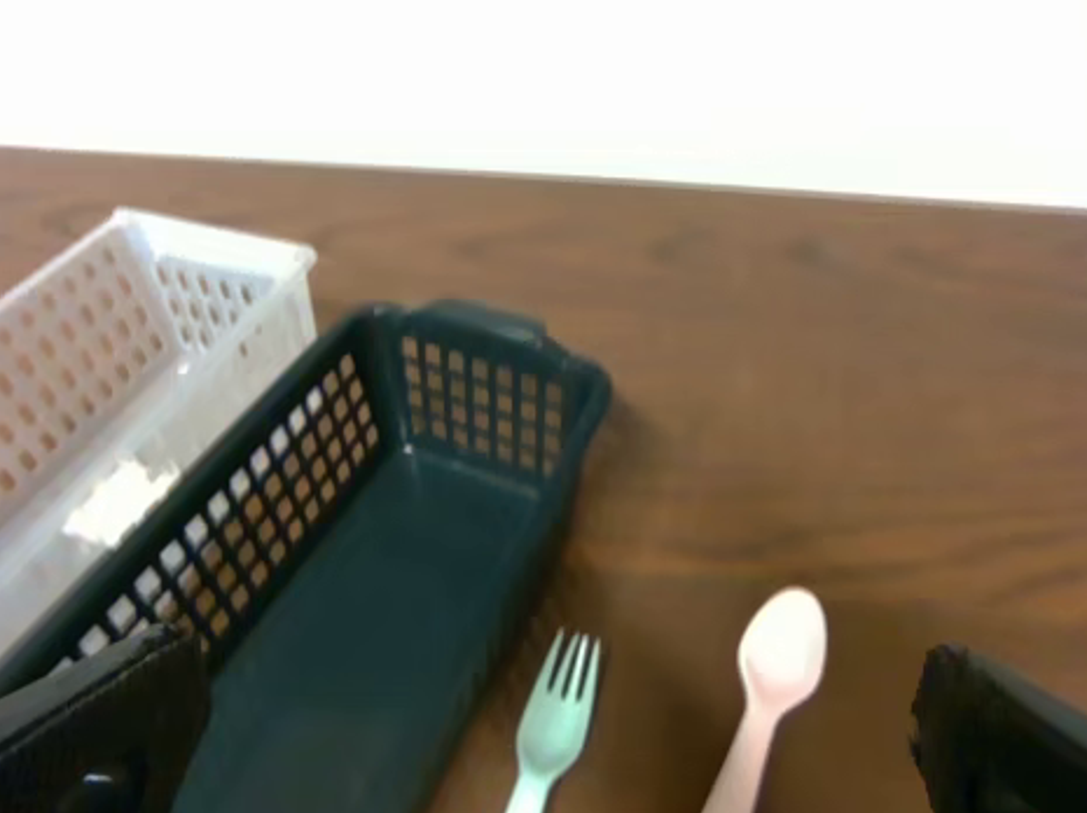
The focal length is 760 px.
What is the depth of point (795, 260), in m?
0.506
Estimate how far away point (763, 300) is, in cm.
48.0
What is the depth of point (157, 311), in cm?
41.2
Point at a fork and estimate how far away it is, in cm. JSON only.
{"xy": [557, 711], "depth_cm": 30.0}
